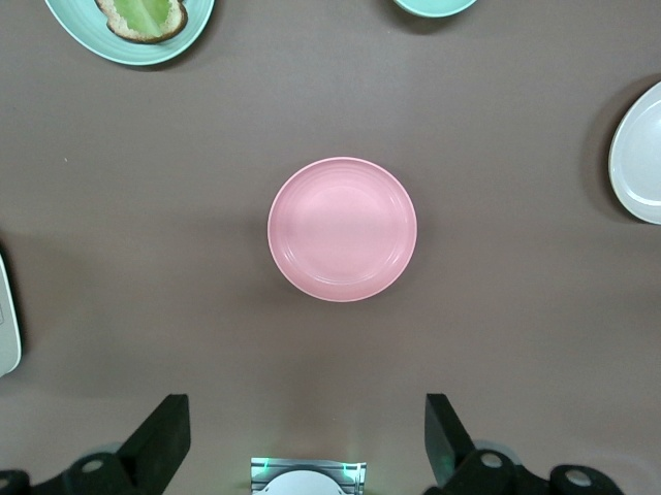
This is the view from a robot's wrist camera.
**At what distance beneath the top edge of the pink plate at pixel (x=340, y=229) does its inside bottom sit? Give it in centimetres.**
2

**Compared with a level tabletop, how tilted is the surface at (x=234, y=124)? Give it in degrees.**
0

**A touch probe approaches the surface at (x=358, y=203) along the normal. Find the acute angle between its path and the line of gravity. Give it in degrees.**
1

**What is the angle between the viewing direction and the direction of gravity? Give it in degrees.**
16

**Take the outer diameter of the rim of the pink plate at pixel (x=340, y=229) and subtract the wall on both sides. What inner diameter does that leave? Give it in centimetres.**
19

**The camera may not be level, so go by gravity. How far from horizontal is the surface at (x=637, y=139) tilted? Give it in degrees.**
4

